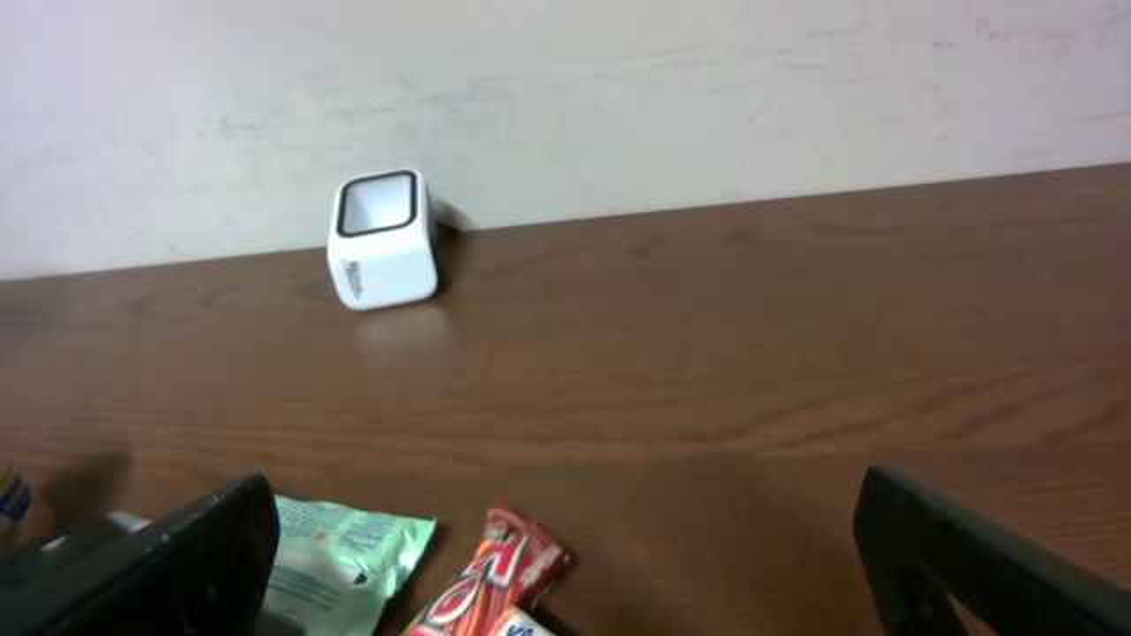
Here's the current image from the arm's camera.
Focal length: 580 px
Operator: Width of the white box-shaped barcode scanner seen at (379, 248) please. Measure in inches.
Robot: My estimate is 3.5 in.
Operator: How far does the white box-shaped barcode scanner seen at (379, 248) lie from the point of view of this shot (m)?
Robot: Somewhere near 0.473 m.
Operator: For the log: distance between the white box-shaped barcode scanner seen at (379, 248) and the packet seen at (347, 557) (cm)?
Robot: I'd say 27.6 cm.
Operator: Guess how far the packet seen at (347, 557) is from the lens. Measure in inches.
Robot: Close to 10.1 in.
